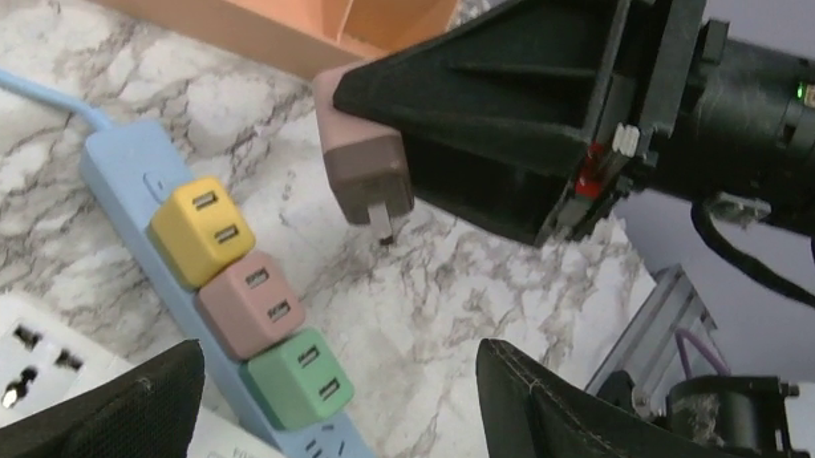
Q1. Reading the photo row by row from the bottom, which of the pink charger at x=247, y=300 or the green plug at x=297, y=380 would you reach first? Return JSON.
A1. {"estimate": "the green plug"}

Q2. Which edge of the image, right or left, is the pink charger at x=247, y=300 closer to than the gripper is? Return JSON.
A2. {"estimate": "left"}

